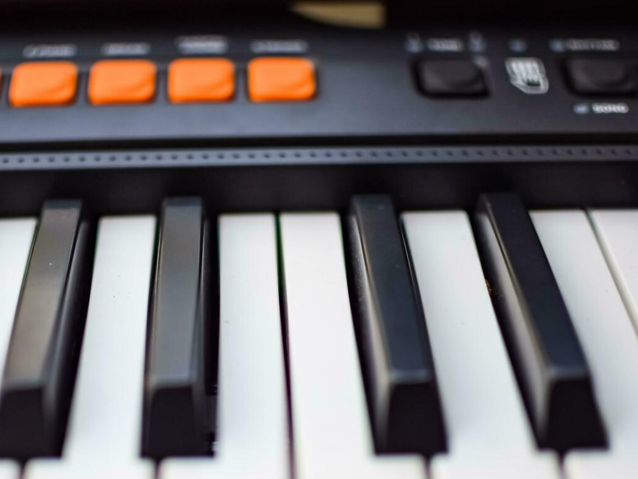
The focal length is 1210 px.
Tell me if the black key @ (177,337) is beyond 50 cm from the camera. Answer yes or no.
no
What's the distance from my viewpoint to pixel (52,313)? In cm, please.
28.0 cm
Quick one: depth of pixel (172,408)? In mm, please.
264 mm
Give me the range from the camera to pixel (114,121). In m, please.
0.312 m
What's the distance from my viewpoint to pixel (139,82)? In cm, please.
31.4 cm
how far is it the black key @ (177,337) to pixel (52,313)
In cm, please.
3.1 cm
